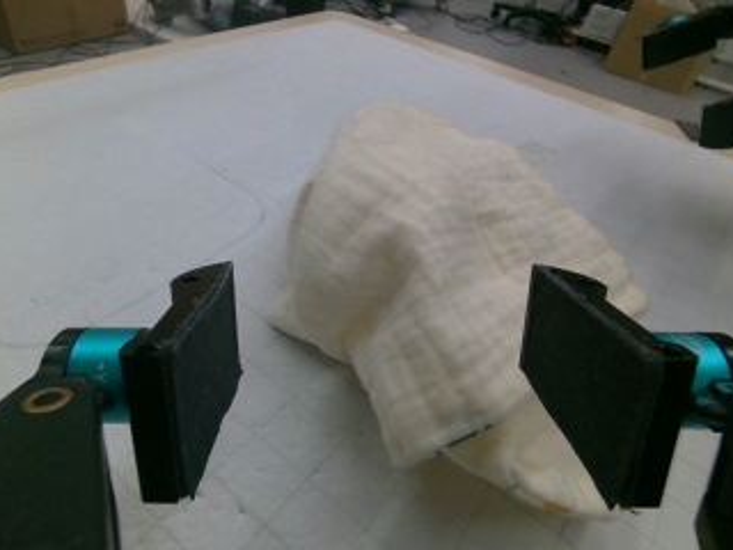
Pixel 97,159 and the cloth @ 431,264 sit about 8.8 in from each other.
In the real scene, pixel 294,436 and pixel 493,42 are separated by 127.7 in, point to point.
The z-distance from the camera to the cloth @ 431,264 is 6.2 in.
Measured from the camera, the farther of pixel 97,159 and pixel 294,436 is pixel 97,159.
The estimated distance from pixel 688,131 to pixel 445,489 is 19.5 in.
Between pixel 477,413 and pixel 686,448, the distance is 4.2 in.
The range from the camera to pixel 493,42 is 117.3 in.
